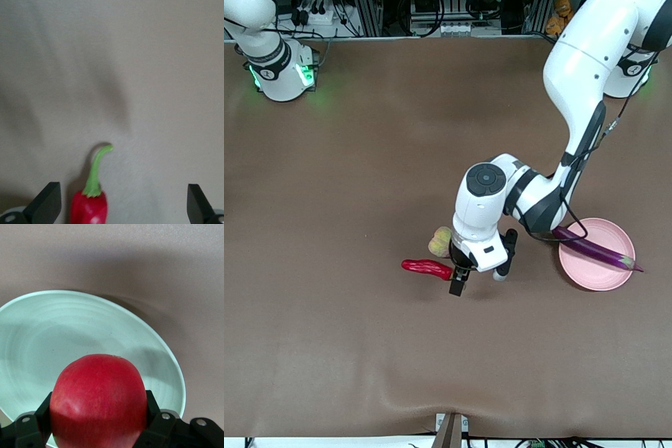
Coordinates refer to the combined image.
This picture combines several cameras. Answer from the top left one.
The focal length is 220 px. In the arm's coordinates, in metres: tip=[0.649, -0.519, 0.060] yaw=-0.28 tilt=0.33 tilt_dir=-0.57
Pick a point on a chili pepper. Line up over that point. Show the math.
Chili pepper: pixel (88, 219)
Going straight down, the gripper lands at: (108, 163)
Offset right in the picture ≈ -0.026 m
Offset up in the picture ≈ -0.036 m
Picture right, in the arm's axes = (cos(yaw), sin(yaw)) = (cos(-0.28), sin(-0.28)) = (0.961, -0.276)
Picture up, in the arm's axes = (-sin(yaw), cos(yaw)) = (0.276, 0.961)
Move = offset right × picture right + offset up × picture up = -0.026 × (0.961, -0.276) + (-0.036) × (0.276, 0.961) = (-0.035, -0.027) m
Target = tip + move = (0.649, -0.519) + (-0.035, -0.027) = (0.614, -0.546) m
Distance to move = √((-0.035)² + (-0.027)²) = 0.044 m
Lined up before moving (within 0.02 m)? 0.044 ≥ 0.02, so no
